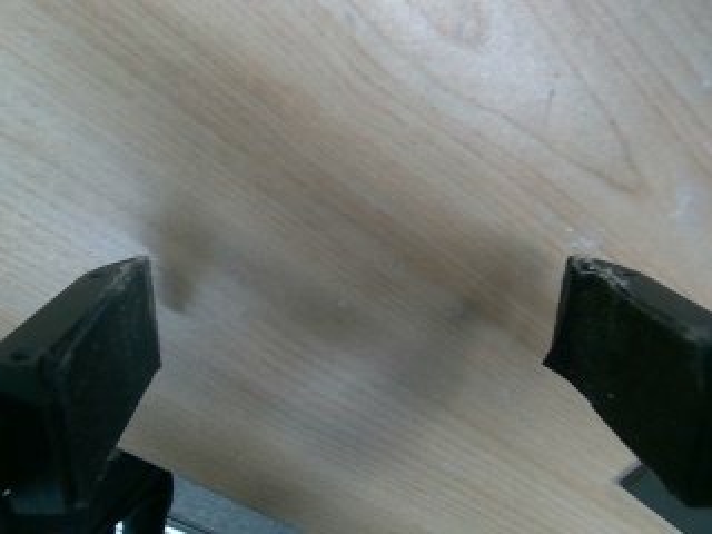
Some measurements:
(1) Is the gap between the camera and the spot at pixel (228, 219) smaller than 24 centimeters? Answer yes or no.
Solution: Yes.
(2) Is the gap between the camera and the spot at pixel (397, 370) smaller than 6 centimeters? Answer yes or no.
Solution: No.
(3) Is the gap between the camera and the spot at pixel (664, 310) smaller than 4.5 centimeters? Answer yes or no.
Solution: No.
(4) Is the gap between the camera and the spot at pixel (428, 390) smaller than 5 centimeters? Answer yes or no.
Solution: No.
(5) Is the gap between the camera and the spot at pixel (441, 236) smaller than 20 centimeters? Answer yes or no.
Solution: Yes.
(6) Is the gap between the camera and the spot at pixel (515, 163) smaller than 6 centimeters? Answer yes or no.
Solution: No.
